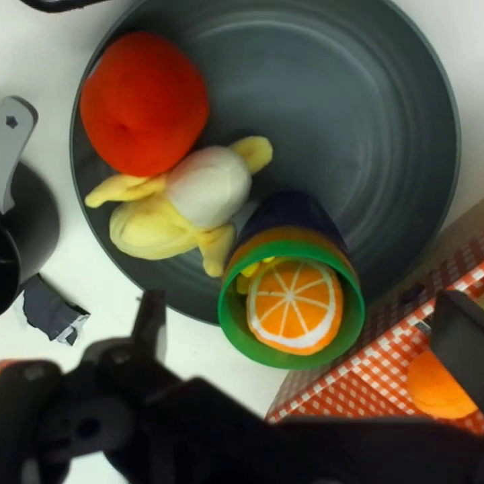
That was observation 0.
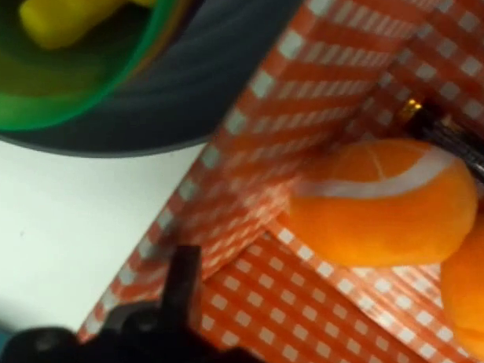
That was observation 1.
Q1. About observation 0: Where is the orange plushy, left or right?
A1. left

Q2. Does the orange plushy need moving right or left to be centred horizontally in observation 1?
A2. left

